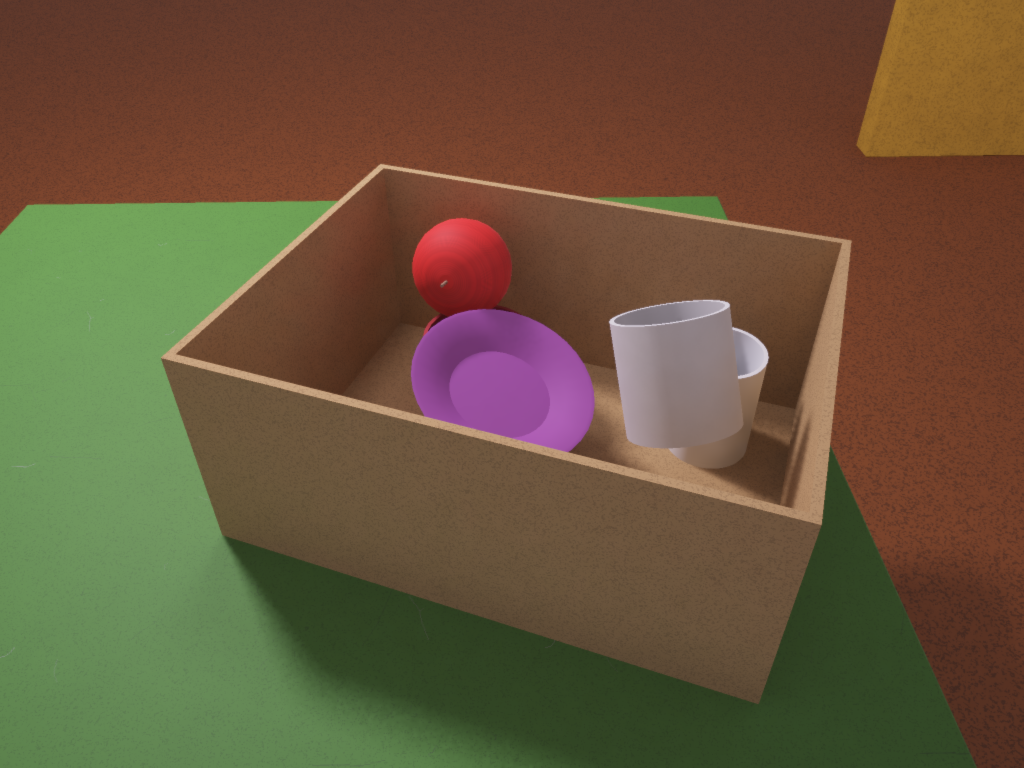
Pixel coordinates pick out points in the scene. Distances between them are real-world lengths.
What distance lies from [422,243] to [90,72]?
3194mm

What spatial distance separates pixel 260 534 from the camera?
23.96 inches

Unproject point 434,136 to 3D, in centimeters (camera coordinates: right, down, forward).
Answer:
(-25.6, -81.8, 273.6)

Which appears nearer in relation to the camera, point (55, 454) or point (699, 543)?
point (699, 543)

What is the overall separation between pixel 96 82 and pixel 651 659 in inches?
132.45

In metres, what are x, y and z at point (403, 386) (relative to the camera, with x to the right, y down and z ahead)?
(-0.100, 0.002, 0.760)

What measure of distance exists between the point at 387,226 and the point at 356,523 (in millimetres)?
316

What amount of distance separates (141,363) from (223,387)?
1.075 feet

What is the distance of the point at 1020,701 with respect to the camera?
3.891 ft

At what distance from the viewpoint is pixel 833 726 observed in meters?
0.510

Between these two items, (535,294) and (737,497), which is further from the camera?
(535,294)

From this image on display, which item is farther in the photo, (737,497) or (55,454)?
(55,454)

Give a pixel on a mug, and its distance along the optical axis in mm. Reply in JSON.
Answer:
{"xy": [677, 374], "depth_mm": 521}

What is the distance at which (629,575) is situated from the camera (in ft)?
1.604

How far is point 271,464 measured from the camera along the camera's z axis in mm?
549

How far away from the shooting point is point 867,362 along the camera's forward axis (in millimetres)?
1794

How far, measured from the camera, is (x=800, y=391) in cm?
71.7

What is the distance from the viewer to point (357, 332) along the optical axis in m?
0.753
